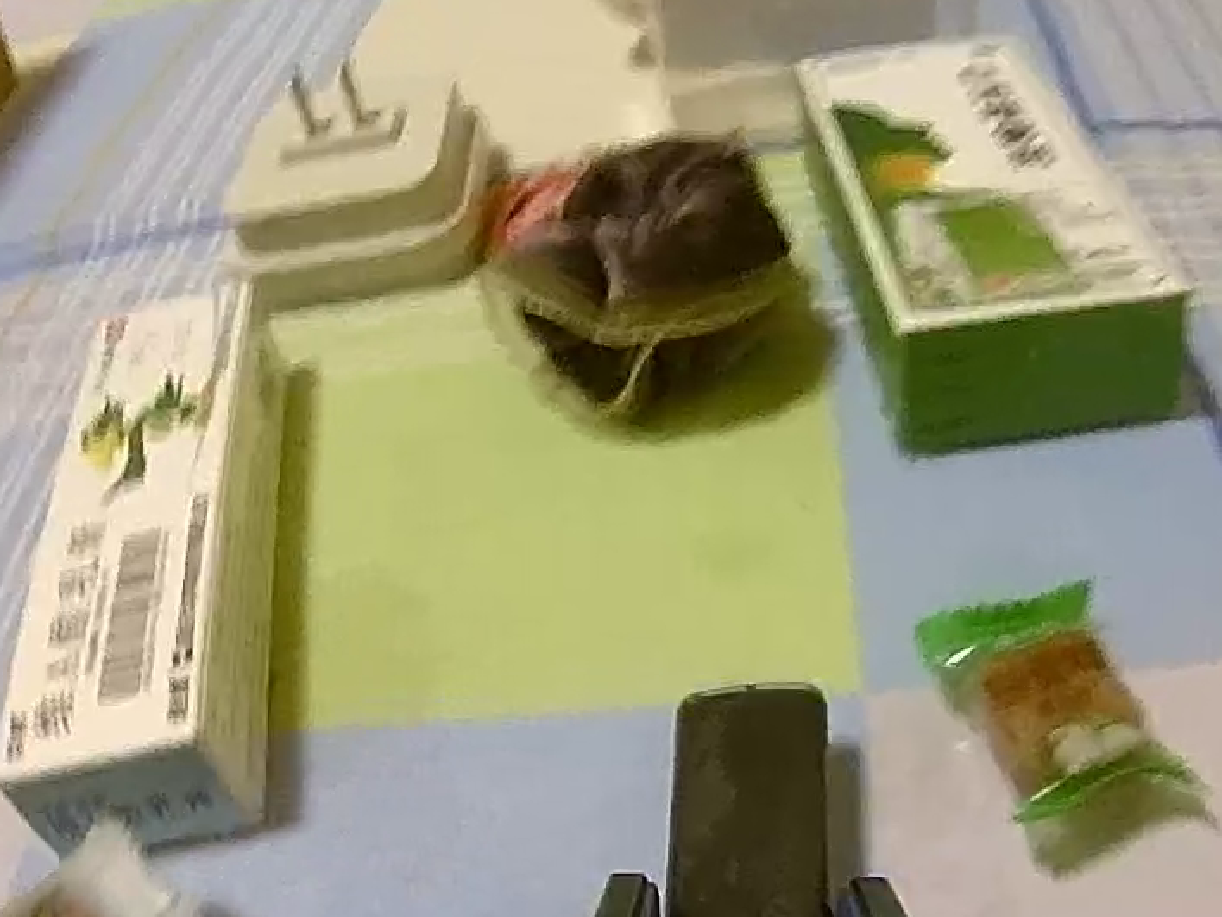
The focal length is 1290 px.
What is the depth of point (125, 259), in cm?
32.0
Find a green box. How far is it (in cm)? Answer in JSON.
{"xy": [1022, 304], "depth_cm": 22.1}
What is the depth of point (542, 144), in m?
0.329
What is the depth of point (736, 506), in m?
0.237
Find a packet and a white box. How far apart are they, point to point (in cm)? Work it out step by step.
Packet: pixel (1031, 679), depth ≈ 18.8 cm
White box: pixel (140, 670), depth ≈ 18.9 cm
Gap in the image plane ≈ 13.8 cm
Depth gap = 18.9 - 18.8 = 0.1 cm
Total distance = sqrt(gap in the image plane^2 + depth gap^2) = sqrt(13.8^2 + 0.1^2) = 13.8 cm
